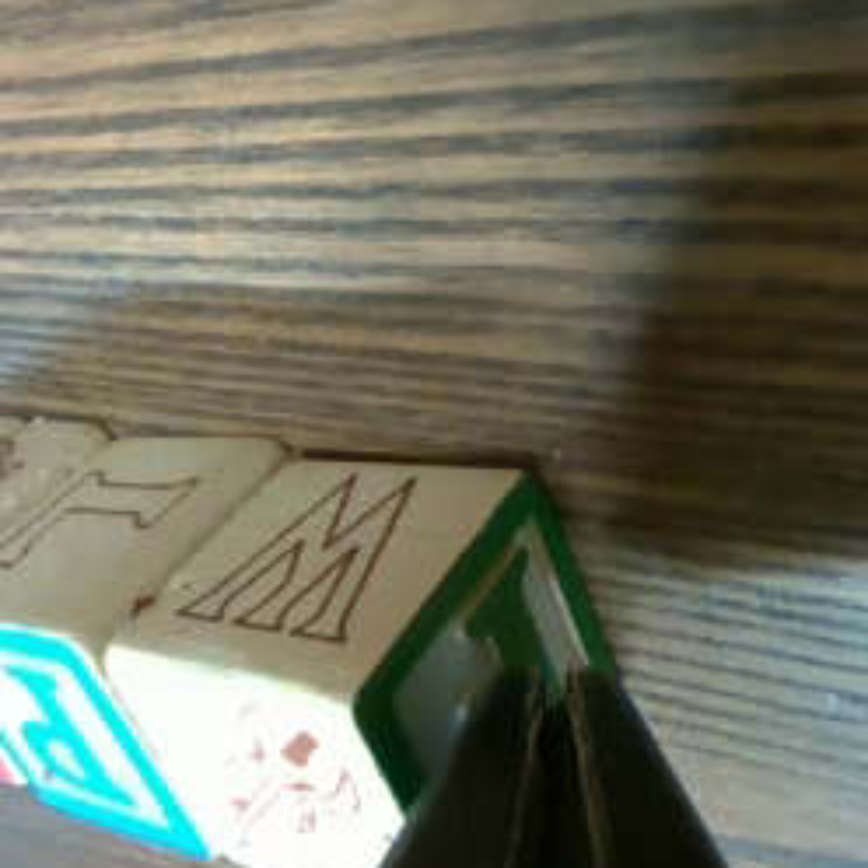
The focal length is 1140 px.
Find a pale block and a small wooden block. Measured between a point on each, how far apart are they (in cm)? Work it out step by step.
Pale block: at (19, 617), depth ≈ 10.5 cm
Small wooden block: at (386, 579), depth ≈ 9.7 cm
Gap in the image plane ≈ 3.6 cm
Depth gap = 10.5 - 9.7 = 0.8 cm
Straight-line distance = sqrt(gap in the image plane^2 + depth gap^2) = sqrt(3.6^2 + 0.8^2) = 3.7 cm
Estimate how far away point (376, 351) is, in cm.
10.7
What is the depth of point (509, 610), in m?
0.101
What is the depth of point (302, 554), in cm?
10.3
